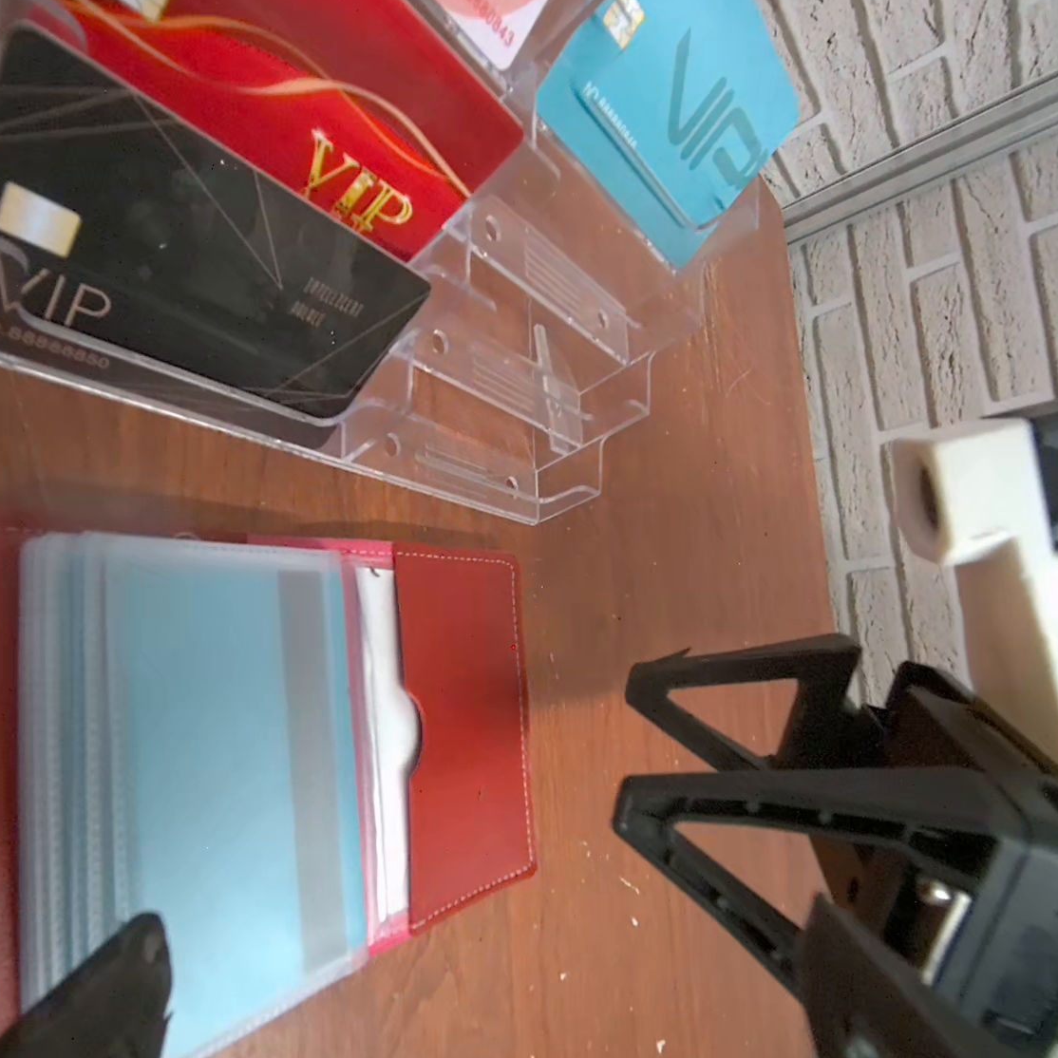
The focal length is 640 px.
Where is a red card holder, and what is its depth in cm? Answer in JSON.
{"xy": [457, 587], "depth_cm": 20.6}
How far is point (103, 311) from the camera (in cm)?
12.8
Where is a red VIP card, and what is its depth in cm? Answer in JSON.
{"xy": [305, 68], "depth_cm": 12.3}
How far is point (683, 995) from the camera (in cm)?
31.3
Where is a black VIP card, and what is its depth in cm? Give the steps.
Location: (184, 262)
Opposite edges: (84, 374), (227, 152)
Size in pixels = sqrt((227 - 84)^2 + (374 - 152)^2) = 264 px
True size: about 5.3 cm
Distance = focal length * true size / size in pixels = 640 * 5.3 / 264 = 12.8 cm
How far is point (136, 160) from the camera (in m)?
0.111
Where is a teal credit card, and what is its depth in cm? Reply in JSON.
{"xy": [666, 96], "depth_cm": 18.0}
